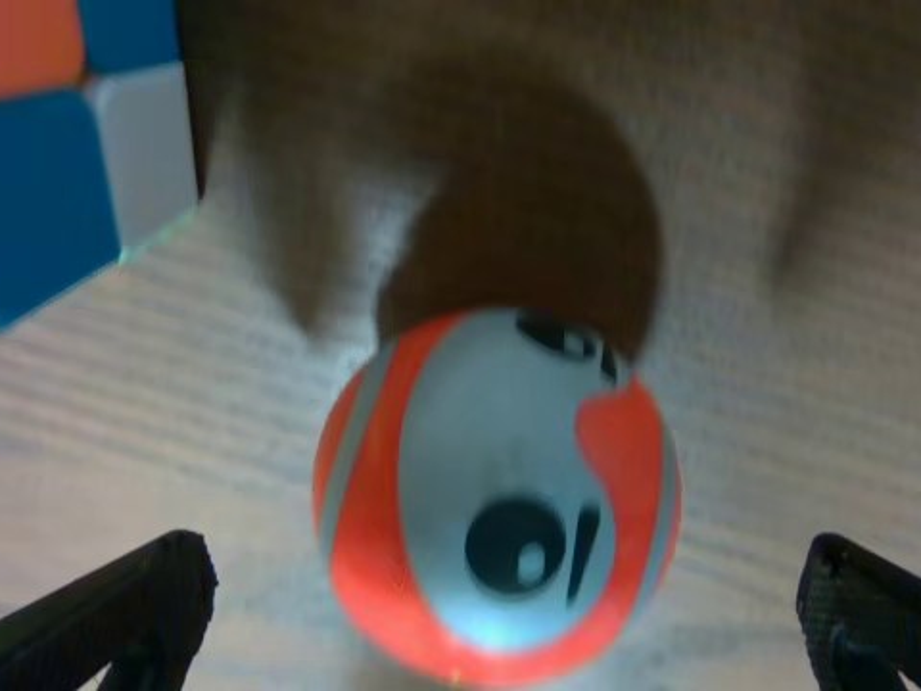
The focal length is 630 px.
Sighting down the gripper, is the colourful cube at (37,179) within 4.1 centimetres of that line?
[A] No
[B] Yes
A
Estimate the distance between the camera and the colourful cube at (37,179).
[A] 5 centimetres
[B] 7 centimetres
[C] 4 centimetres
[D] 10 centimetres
B
